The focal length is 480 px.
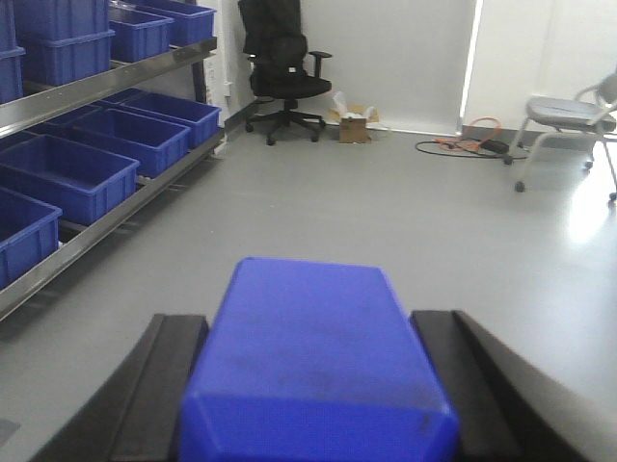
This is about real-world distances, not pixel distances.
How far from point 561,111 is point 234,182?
1.845 metres

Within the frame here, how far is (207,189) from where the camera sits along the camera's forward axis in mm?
2687

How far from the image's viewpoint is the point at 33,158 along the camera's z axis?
2.034 m

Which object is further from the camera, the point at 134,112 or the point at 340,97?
the point at 340,97

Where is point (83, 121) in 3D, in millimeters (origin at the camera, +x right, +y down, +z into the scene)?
(-1094, -454, 2345)

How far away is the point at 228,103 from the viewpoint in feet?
11.271

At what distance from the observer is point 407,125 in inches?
139.35

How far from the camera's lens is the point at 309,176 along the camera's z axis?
284.8cm

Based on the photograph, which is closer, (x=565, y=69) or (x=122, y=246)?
(x=122, y=246)

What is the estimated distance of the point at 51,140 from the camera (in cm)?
207.5

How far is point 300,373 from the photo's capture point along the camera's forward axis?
0.262ft

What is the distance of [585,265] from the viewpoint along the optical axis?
201.0cm

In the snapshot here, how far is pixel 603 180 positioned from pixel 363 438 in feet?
10.561

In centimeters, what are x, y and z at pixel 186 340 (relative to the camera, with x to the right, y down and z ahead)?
(-2.4, 2.6, 9.7)

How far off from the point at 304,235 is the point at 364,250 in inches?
11.89

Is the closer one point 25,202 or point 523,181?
point 25,202

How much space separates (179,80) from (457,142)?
1.904 metres

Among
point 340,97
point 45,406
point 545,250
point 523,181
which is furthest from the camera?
point 340,97

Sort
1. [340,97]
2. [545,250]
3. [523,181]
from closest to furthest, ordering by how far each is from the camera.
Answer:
[545,250] < [523,181] < [340,97]

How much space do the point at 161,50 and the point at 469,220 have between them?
1.684 meters

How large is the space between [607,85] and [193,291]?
2.445 metres

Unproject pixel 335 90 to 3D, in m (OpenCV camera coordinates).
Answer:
(0.211, -0.930, 3.581)

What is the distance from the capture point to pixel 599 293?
1.836 metres
